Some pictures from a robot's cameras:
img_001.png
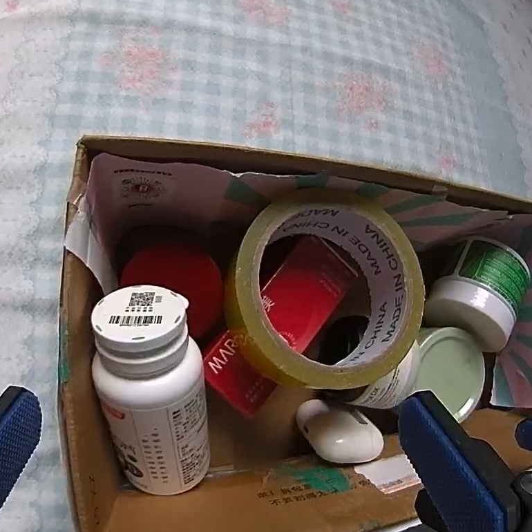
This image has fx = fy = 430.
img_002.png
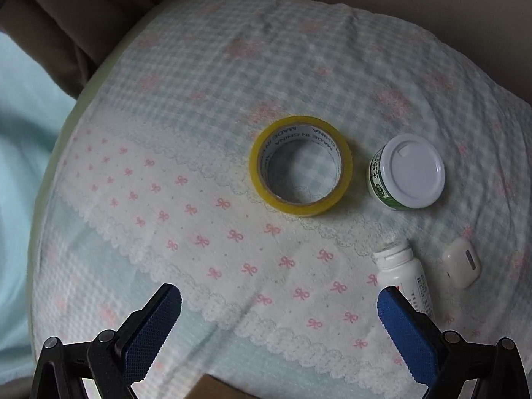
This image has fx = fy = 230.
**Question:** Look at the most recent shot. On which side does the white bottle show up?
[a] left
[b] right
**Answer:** [b] right

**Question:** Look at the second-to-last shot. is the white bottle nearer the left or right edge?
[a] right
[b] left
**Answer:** [b] left

